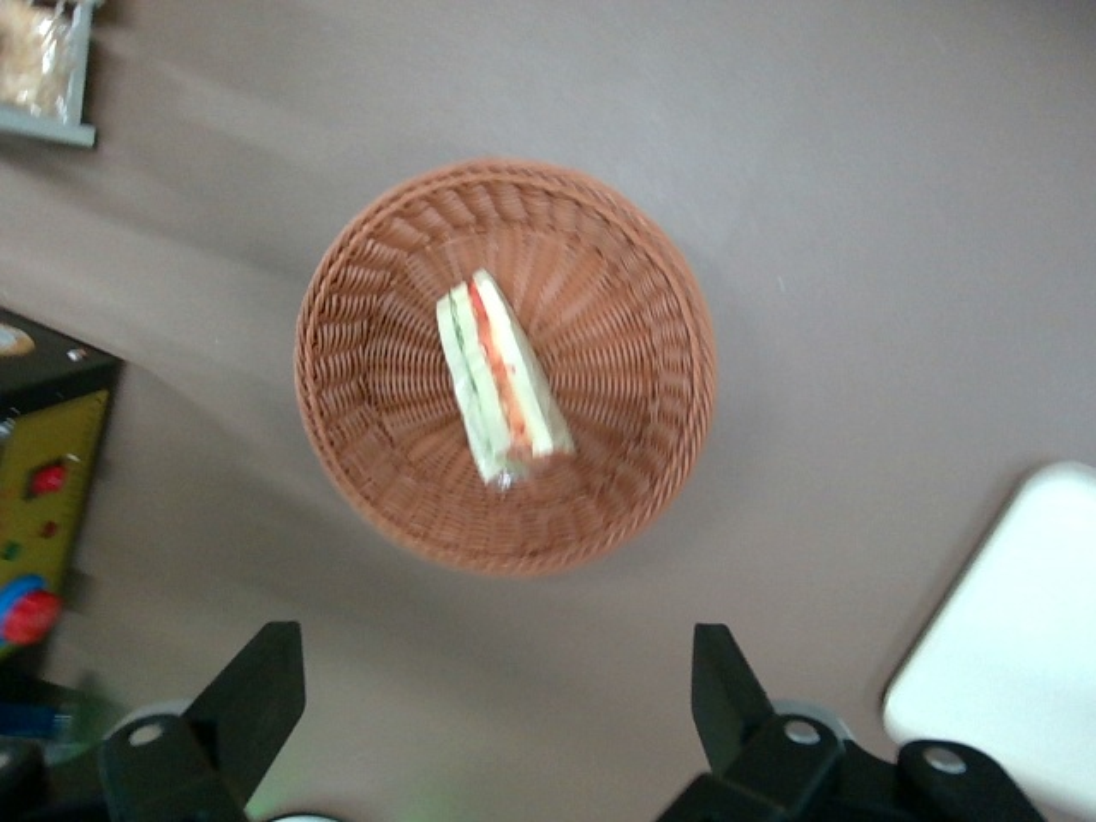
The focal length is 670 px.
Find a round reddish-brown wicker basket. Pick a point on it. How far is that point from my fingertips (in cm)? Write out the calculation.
Where the fingertips would meet: pixel (503, 632), depth: about 16.3 cm
Round reddish-brown wicker basket: pixel (607, 300), depth: about 48.1 cm
Ahead = object depth - fingertip depth = 48.1 - 16.3 = 31.8 cm
Right of the fingertips: about 5.1 cm
Down from the fingertips: about -13.9 cm
Total distance = sqrt(ahead^2 + right^2 + down^2) = sqrt(31.8^2 + 5.1^2 + (-13.9)^2) = 35.1 cm
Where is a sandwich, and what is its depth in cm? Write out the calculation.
Position in the image: (516, 427)
Edges: (455, 395), (535, 359)
Size in the image = sqrt((535 - 455)^2 + (395 - 359)^2) = 88 px
Physical size: about 5.6 cm
Depth = focal length * physical size / size in the image = 670 * 5.6 / 88 = 42.6 cm
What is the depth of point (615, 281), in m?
0.48
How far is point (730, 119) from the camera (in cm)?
45.8
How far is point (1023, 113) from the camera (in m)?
0.45
